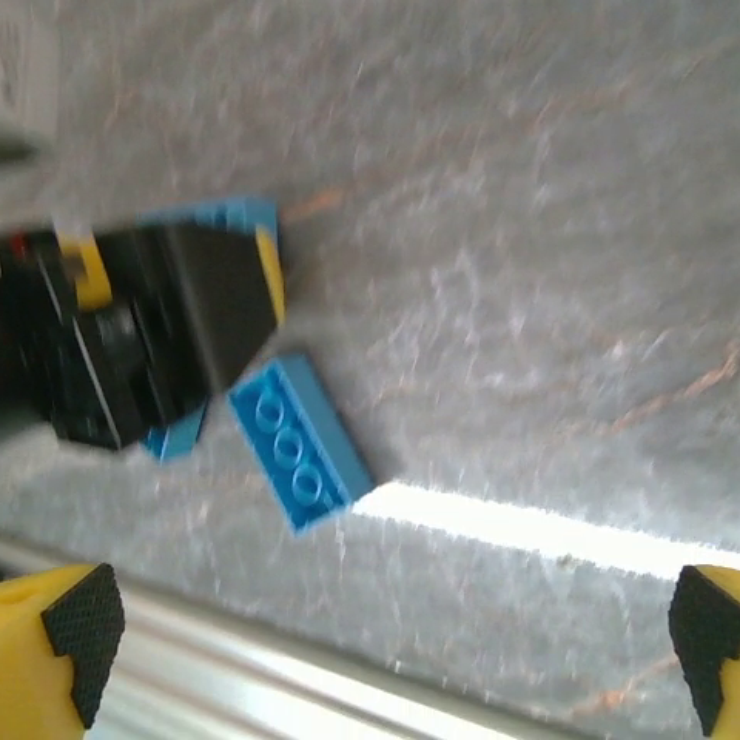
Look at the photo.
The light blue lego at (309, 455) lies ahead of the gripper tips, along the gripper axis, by 5 inches.
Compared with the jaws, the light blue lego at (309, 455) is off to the left.
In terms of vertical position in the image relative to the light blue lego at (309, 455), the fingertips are further down.
